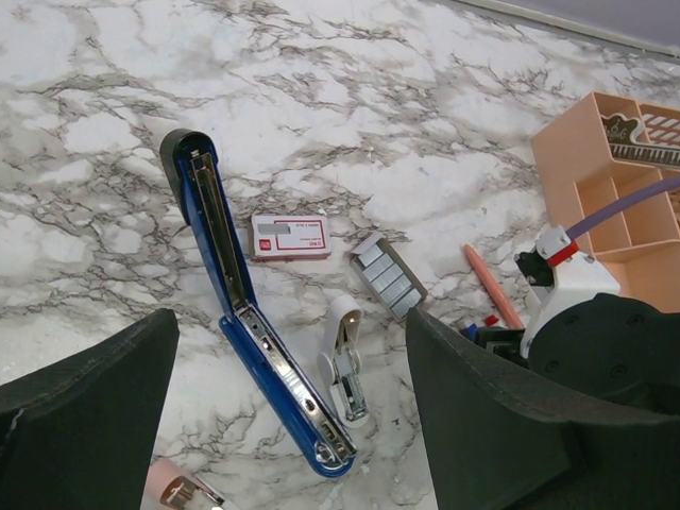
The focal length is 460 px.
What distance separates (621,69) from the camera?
2.258 ft

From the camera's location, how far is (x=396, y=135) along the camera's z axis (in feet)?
1.614

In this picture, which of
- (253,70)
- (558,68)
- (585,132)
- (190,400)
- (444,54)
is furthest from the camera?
(558,68)

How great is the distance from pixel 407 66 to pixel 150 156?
0.309 meters

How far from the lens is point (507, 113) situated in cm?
56.8

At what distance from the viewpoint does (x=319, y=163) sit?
44.5 cm

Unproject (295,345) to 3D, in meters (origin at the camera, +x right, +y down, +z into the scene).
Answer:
(-0.037, 0.075, 0.377)

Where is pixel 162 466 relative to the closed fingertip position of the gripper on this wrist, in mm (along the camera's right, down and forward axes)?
(-87, 102, 110)

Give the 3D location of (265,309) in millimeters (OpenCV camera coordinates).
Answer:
(-62, 45, 377)

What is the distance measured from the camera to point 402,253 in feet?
1.461

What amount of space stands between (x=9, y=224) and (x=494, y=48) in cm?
57.3

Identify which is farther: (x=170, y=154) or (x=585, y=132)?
(x=585, y=132)

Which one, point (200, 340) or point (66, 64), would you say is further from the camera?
point (66, 64)

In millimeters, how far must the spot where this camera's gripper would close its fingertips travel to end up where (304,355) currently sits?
238

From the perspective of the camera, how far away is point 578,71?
0.648 m

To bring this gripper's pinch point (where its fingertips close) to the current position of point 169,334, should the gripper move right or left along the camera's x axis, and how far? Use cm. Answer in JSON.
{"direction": "left", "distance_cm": 3.5}

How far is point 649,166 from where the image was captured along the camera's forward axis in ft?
1.573

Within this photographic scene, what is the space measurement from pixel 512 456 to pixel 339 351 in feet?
0.958

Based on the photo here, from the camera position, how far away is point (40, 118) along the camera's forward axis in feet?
1.181

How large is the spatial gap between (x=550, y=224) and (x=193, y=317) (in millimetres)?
401

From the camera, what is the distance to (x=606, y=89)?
2.155 feet

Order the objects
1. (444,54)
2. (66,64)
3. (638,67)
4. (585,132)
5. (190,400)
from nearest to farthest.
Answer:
1. (190,400)
2. (66,64)
3. (585,132)
4. (444,54)
5. (638,67)

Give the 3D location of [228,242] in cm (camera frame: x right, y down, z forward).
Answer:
(-7.5, -0.8, 30.6)

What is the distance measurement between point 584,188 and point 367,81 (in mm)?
260

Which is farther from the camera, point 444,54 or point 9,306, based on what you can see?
point 444,54

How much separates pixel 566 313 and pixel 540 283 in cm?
7.7

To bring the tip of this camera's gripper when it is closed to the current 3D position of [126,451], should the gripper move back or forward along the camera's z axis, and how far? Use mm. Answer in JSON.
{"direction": "back", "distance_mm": 45}
